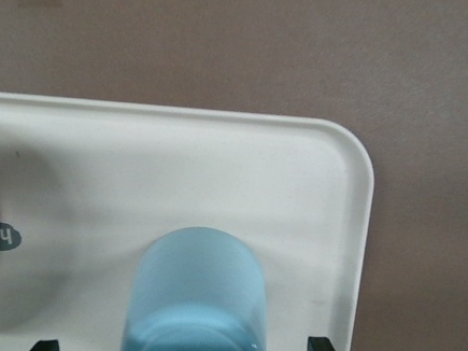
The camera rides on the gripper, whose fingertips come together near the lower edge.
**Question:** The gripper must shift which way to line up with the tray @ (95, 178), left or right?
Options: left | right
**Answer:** left

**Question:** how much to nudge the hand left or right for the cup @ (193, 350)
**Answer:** 0.4 centimetres to the right

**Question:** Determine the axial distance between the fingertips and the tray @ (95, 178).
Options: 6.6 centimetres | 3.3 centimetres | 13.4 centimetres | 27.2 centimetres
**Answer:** 6.6 centimetres

